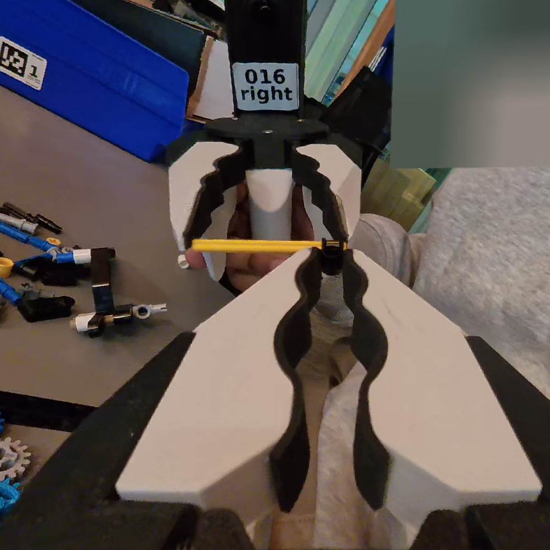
<question>Which is the closer of the two, the spot at pixel (x=267, y=85) or the spot at pixel (x=30, y=349)? Answer in a sentence.</question>
<answer>When the spot at pixel (x=267, y=85) and the spot at pixel (x=30, y=349) are compared by distance to the camera, the closer is the spot at pixel (x=30, y=349).</answer>
<question>How much is the distance from the spot at pixel (x=30, y=349) to the spot at pixel (x=176, y=468), in cm? Answer in a sentence.</question>
<answer>The distance of the spot at pixel (x=30, y=349) from the spot at pixel (x=176, y=468) is about 16.8 cm.</answer>
<question>In terms of distance from the camera, does the spot at pixel (x=58, y=267) exceed the spot at pixel (x=33, y=201)? Answer yes or no.</question>
<answer>No.</answer>
